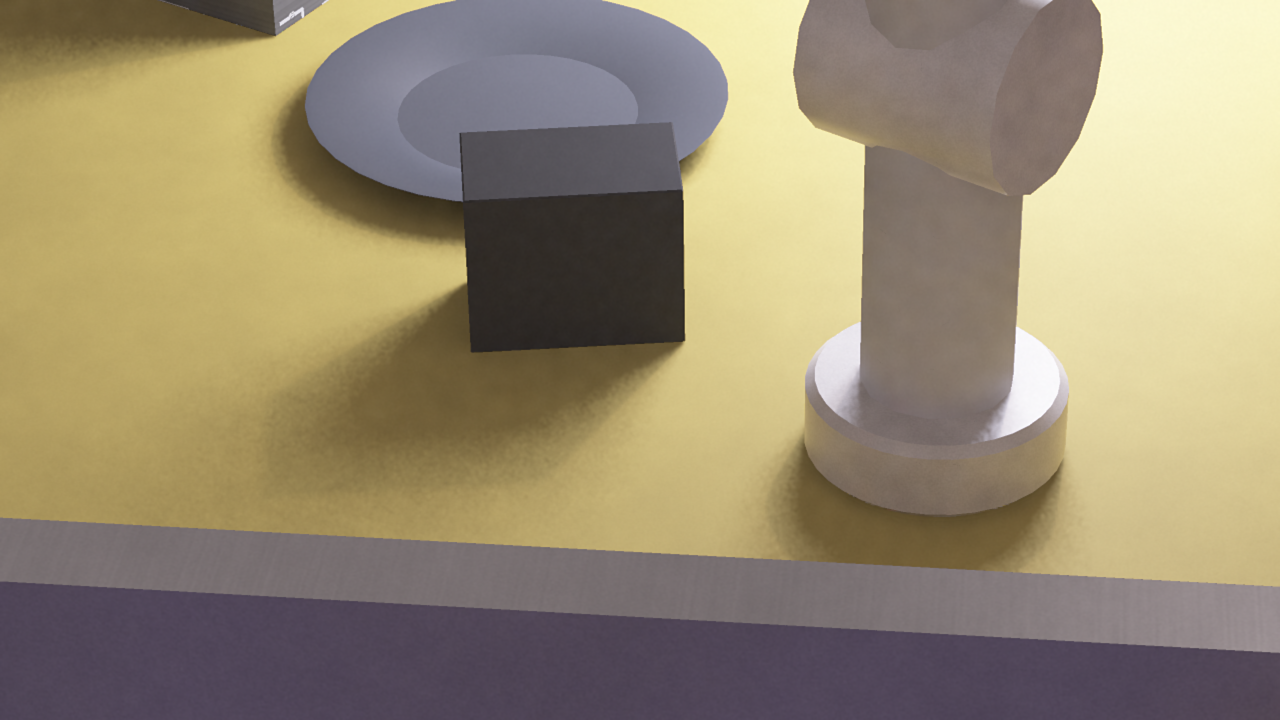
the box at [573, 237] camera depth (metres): 1.5
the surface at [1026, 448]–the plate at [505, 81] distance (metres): 0.4
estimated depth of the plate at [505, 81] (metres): 1.7
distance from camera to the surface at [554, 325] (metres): 1.5
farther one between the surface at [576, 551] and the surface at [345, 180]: surface at [345, 180]
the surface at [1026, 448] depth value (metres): 1.4
